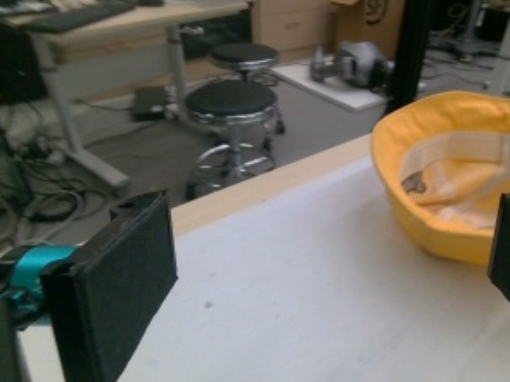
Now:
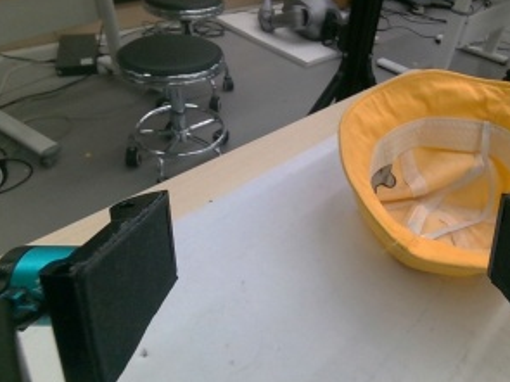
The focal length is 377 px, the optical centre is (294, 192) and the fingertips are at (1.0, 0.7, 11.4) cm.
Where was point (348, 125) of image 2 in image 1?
[380, 134]
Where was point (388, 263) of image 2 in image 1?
[416, 253]
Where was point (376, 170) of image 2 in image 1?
[406, 175]
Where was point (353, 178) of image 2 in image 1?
[384, 175]
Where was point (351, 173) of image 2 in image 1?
[383, 171]
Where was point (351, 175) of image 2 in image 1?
[383, 172]
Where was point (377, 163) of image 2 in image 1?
[408, 169]
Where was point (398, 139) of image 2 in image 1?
[426, 149]
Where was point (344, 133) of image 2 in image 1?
[377, 140]
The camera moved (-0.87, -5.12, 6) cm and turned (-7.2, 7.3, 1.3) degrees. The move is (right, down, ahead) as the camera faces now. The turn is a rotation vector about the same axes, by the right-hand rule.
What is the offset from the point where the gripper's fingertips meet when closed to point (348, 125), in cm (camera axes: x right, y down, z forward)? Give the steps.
In image 1: (380, 134)
Lens distortion: small
With the camera's turn undone = (380, 134) rotated by (7.2, -7.3, -1.3) degrees = (330, 85)
Shift in y = 85 - 125 = -40 px
Pixels from centre = 85 - 192 = -107 px
Depth = (focal length * move down - pixels from centre * move ahead) / shift = (377 * (-5.12) - (-107) * 6) / (-40) = (-1930.24 - (-642)) / (-40) = -1288.24 / (-40) = 32.2 cm
Right of the camera = (x - centre x) * depth / focal length = (348 - 294) * 32.2 / 377 = 4.6 cm
Down from the camera = (y - centre y) * depth / focal length = (125 - 192) * 32.2 / 377 = -5.7 cm
From the fingertips = (right, down, depth) - fingertips = (4.6, -5.7, 32.2) - (1.0, 0.7, 11.4) = (3.6, -6.4, 20.8) cm
Between the fingers? no
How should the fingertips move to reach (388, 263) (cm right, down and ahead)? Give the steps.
In image 1: (416, 253)
Lens distortion: small
With the camera's turn undone = (416, 253) rotated by (7.2, -7.3, -1.3) degrees = (364, 202)
Shift in y = 202 - 263 = -61 px
Pixels from centre = 202 - 192 = 10 px
Depth = (focal length * move down - pixels from centre * move ahead) / shift = (377 * (-5.12) - 10 * 6) / (-61) = (-1930.24 - 60) / (-61) = -1990.24 / (-61) = 32.6 cm
Right of the camera = (x - centre x) * depth / focal length = (388 - 294) * 32.6 / 377 = 8.1 cm
Down from the camera = (y - centre y) * depth / focal length = (263 - 192) * 32.6 / 377 = 6.1 cm
From the fingertips = (right, down, depth) - fingertips = (8.1, 6.1, 32.6) - (1.0, 0.7, 11.4) = (7.1, 5.4, 21.2) cm
Between the fingers? no
